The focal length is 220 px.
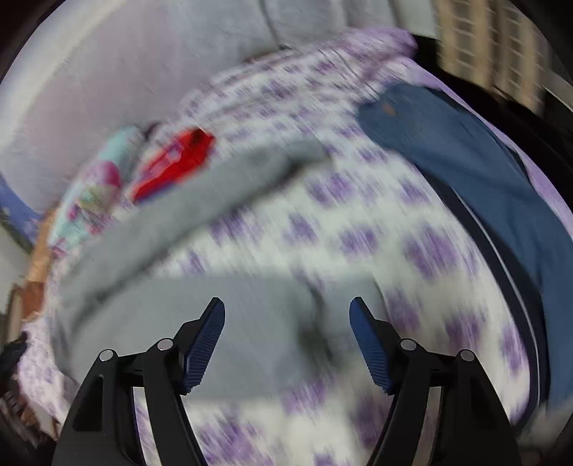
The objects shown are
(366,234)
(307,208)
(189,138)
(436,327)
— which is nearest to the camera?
(436,327)

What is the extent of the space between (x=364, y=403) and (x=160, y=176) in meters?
0.547

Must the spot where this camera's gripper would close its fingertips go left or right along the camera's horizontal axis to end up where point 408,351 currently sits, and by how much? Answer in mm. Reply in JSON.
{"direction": "right", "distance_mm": 45}

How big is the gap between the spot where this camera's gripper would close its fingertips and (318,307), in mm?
86

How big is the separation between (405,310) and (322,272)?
94 millimetres

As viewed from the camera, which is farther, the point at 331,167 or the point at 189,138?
the point at 189,138

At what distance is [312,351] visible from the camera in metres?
0.183

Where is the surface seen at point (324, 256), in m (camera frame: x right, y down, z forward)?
(0.040, 0.013, 0.237)

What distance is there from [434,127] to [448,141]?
33 mm

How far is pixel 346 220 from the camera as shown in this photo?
25.4 cm

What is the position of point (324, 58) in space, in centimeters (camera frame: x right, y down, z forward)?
(10.2, -52.0, 45.0)

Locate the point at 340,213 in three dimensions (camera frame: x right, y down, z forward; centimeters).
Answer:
(6.4, -3.7, 26.3)

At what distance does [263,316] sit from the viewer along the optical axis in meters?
0.218

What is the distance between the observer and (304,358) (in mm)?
182

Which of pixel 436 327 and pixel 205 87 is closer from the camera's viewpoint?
pixel 436 327

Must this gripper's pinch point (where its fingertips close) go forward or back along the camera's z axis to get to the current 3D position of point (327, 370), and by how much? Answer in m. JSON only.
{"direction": "forward", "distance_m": 0.040}

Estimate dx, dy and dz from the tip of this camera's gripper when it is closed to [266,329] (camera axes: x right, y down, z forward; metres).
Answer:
(-0.023, 0.049, 0.079)

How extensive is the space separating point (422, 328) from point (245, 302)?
0.600 ft

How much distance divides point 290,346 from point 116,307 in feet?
0.993

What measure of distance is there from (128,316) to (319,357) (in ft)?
0.945

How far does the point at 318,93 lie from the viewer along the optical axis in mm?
477

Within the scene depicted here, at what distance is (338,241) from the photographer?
242mm

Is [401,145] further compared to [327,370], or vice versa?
[401,145]

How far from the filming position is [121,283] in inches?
12.26

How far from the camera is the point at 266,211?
0.302 metres

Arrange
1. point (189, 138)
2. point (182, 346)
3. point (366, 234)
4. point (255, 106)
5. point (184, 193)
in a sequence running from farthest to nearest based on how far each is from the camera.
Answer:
point (255, 106), point (189, 138), point (184, 193), point (366, 234), point (182, 346)

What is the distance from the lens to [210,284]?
25.5 cm
